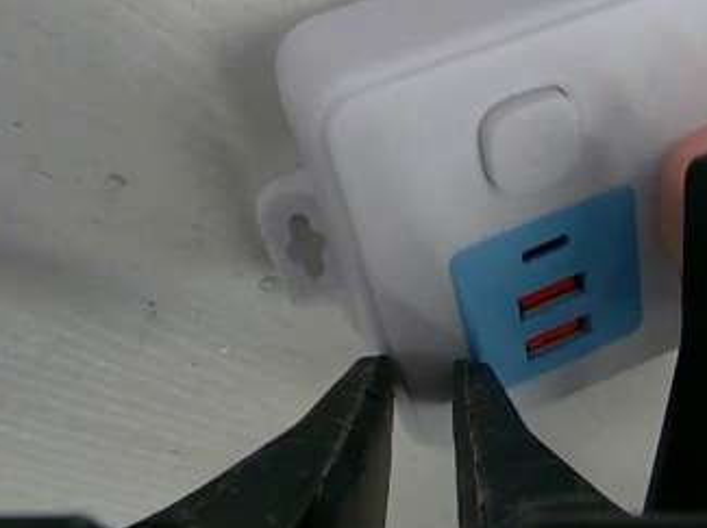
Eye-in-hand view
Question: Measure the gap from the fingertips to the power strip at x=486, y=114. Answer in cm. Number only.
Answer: 4.9

